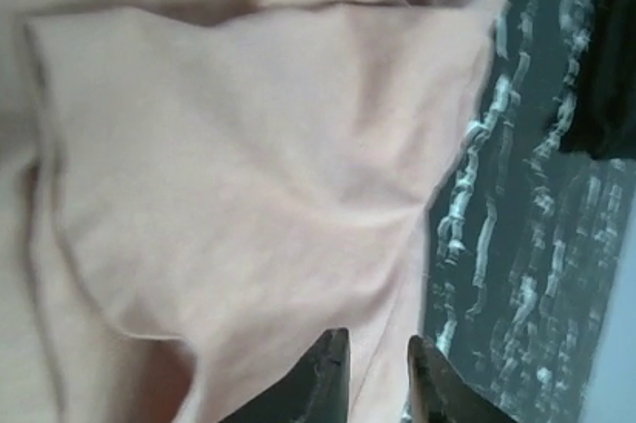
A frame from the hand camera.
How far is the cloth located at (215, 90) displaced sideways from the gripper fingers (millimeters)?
left by 49
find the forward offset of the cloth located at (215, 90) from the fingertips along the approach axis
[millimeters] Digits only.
70
